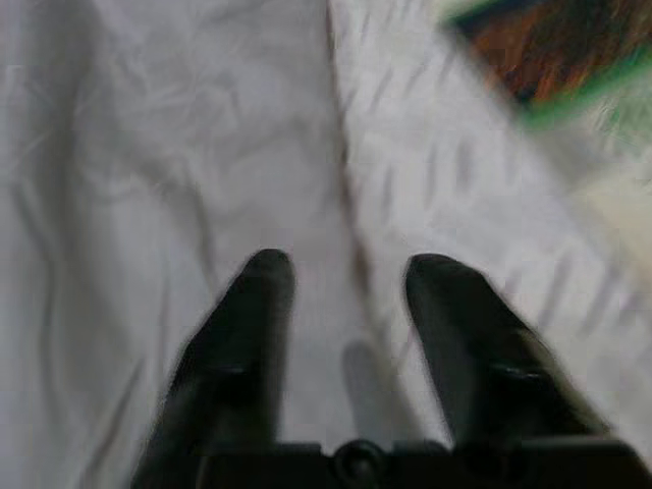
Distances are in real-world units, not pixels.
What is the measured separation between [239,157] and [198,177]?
0.026 meters

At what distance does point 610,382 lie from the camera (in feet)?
0.439

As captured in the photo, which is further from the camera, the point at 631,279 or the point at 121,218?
the point at 121,218

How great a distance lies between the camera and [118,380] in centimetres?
17.6

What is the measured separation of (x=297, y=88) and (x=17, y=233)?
0.190 m

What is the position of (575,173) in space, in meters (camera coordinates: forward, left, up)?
(0.162, -0.098, 0.026)

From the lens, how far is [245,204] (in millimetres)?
201

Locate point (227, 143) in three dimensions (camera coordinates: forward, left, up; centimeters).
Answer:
(22.8, 5.5, 5.3)

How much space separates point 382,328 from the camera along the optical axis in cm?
16.7

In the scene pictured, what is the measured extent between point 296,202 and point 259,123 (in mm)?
63

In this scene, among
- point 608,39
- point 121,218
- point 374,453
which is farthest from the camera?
point 121,218

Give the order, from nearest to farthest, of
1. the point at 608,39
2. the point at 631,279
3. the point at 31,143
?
the point at 631,279 < the point at 608,39 < the point at 31,143

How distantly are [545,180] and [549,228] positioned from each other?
21 mm

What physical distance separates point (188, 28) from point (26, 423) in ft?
0.888

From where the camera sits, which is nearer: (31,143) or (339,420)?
(339,420)

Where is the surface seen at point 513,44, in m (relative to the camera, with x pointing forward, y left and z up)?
(0.197, -0.090, 0.094)

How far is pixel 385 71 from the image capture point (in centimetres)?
23.0

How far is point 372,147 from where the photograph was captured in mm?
211

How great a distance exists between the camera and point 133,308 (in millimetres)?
193

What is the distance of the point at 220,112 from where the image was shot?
0.244 m

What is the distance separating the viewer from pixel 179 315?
182 millimetres

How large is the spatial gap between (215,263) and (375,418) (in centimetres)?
9.7

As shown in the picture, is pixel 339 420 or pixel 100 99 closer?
pixel 339 420
